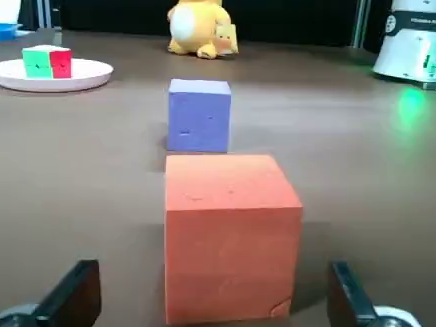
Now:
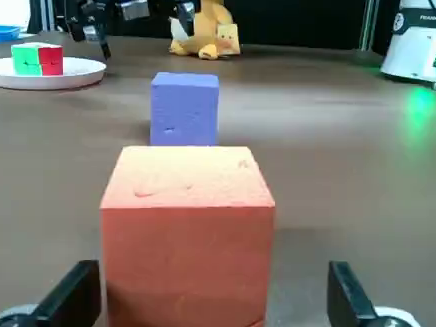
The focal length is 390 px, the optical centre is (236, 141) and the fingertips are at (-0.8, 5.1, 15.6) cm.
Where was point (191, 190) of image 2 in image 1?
[233, 194]
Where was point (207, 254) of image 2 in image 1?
[247, 246]
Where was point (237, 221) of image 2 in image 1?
[273, 219]
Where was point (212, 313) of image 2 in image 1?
[248, 294]
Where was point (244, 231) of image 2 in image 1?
[278, 227]
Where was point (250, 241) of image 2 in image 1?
[282, 235]
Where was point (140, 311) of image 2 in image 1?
[191, 293]
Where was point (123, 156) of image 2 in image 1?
[169, 165]
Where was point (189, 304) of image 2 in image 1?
[230, 287]
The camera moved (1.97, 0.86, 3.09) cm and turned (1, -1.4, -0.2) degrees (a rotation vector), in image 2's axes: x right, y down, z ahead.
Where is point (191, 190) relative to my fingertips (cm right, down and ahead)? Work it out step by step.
In image 1: (233, 194)
Lens distortion: small
Without the rotation = (233, 194) rotated by (-1, 1.4, 0.2) degrees = (242, 201)
Disparity in x = 242 − 191 = 51 px
Pixels from centre = 242 − 236 = 6 px
Depth = (focal length × move right − pixels from centre × move ahead) ÷ disparity = (390 × 1.97 − 6 × 3.09) ÷ 51 = (768.3 − 18.54) ÷ 51 = 749.76 ÷ 51 = 14.7 cm
Right of the camera = (x − centre x) × depth ÷ focal length = (191 − 236) × 14.7 ÷ 390 = -1.7 cm
Down from the camera = (y − centre y) × depth ÷ focal length = (190 − 141) × 14.7 ÷ 390 = 1.8 cm
From the fingertips = (right, down, depth) − fingertips = (-1.7, 1.8, 14.7) − (-0.8, 5.1, 15.6) = (-0.9, -3.3, -0.9) cm
Would closing now pinch that exact spot? no
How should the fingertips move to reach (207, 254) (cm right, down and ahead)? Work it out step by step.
In image 1: (247, 246)
Lens distortion: small
Without the rotation = (247, 246) rotated by (-1, 1.4, 0.2) degrees = (256, 253)
Disparity in x = 256 − 207 = 49 px
Pixels from centre = 256 − 236 = 20 px
Depth = (focal length × move right − pixels from centre × move ahead) ÷ disparity = (390 × 1.97 − 20 × 3.09) ÷ 49 = (768.3 − 61.8) ÷ 49 = 706.5 ÷ 49 = 14.4 cm
Right of the camera = (x − centre x) × depth ÷ focal length = (207 − 236) × 14.4 ÷ 390 = -1.1 cm
Down from the camera = (y − centre y) × depth ÷ focal length = (254 − 141) × 14.4 ÷ 390 = 4.2 cm
From the fingertips = (right, down, depth) − fingertips = (-1.1, 4.2, 14.4) − (-0.8, 5.1, 15.6) = (-0.3, -0.9, -1.2) cm
Would closing now pinch that exact spot? maybe
